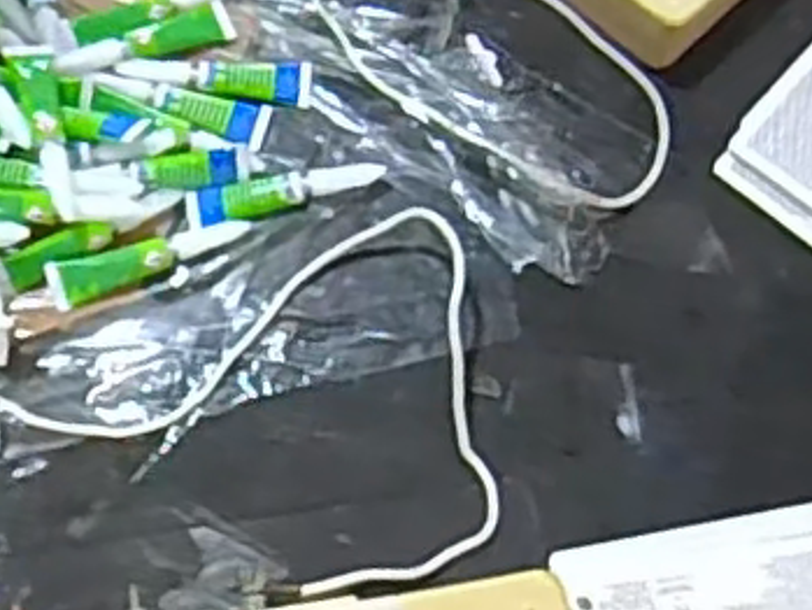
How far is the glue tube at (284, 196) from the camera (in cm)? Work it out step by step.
Edge pixels: (185, 215), (385, 169)
Physical size ≈ 8.6 cm
Size in the image = sqrt((385 - 185)^2 + (215 - 169)^2) = 205 px
Focal length ≈ 1300 px
Distance = focal length * physical size / size in the image = 1300 * 8.6 / 205 = 54.5 cm
